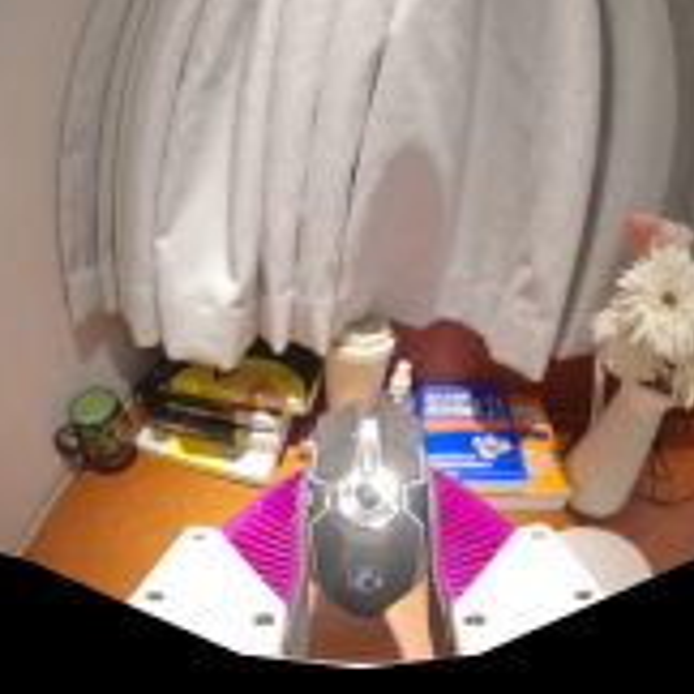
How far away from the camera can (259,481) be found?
45.6cm

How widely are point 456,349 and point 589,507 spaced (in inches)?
12.87

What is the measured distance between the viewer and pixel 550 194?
0.310 metres

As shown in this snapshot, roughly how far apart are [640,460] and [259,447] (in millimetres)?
522

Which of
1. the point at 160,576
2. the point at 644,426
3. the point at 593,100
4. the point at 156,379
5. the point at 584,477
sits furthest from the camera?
the point at 156,379

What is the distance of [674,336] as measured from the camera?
0.231 metres

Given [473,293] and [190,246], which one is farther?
[473,293]

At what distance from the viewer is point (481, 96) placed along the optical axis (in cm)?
38.2

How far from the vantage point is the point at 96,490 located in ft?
1.349

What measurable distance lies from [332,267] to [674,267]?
351 mm

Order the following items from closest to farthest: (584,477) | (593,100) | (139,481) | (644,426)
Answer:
(593,100), (644,426), (584,477), (139,481)

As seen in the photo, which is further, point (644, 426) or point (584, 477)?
point (584, 477)

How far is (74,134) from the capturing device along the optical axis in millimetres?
305

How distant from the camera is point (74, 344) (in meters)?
0.427

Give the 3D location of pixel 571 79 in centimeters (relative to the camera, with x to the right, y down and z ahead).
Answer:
(21.6, -25.7, 23.9)

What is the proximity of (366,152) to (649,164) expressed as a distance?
1.129 ft

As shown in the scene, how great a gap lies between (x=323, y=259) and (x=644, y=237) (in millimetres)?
336

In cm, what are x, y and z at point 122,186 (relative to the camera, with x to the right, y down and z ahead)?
(-25.4, -17.5, 33.4)

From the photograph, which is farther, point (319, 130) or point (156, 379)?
point (156, 379)

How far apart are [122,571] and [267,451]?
10.41 inches

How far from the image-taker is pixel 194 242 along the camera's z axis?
0.339m

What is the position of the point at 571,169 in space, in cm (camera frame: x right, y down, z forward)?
(21.7, -17.0, 28.3)

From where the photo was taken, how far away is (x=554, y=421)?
0.579 meters
